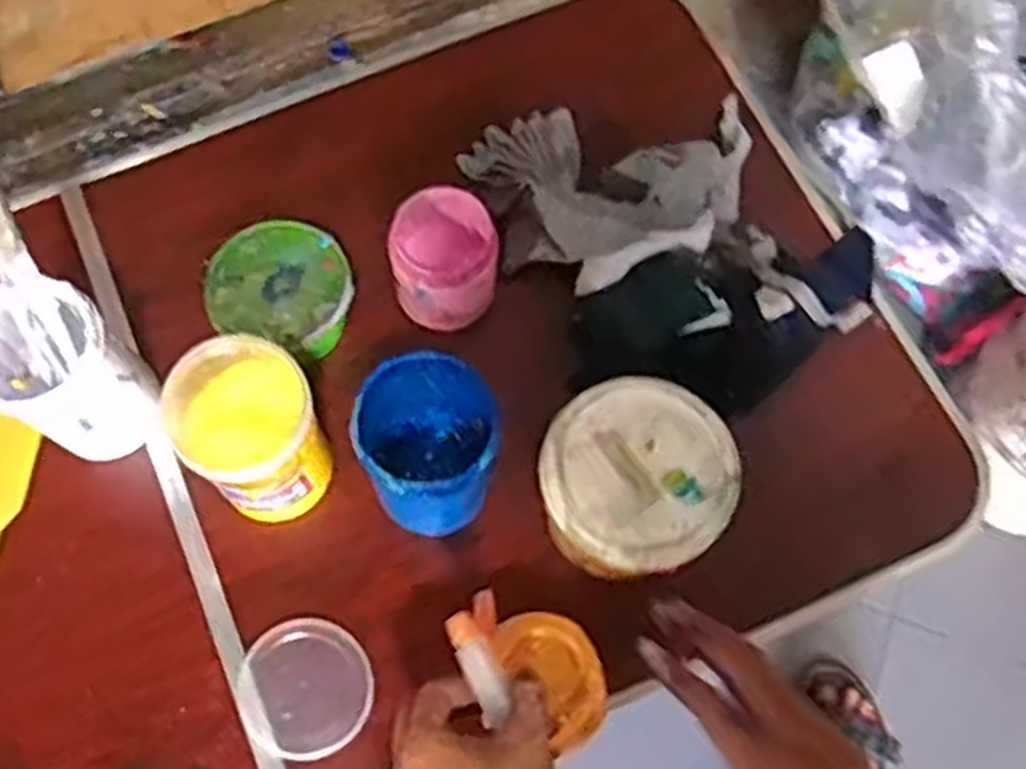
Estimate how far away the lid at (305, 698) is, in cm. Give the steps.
Edge pixels: (305, 617), (305, 761)
Actual span ~ 10.7 cm
Span in pixels = 761 - 617 = 144 px
Focal length ~ 1000 px
Depth = focal length * actual span / span in pixels = 1000 * 10.7 / 144 = 74.3 cm
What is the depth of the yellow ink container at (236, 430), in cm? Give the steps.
Edge pixels: (248, 335), (249, 519)
Actual span ~ 13.3 cm
Span in pixels = sqrt((249 - 248)**2 + (519 - 335)**2) = 184 px
Depth = focal length * actual span / span in pixels = 1000 * 13.3 / 184 = 72.3 cm
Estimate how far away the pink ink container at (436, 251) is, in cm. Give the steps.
Edge pixels: (443, 185), (443, 332)
Actual span ~ 11.8 cm
Span in pixels = 332 - 185 = 147 px
Depth = focal length * actual span / span in pixels = 1000 * 11.8 / 147 = 80.3 cm
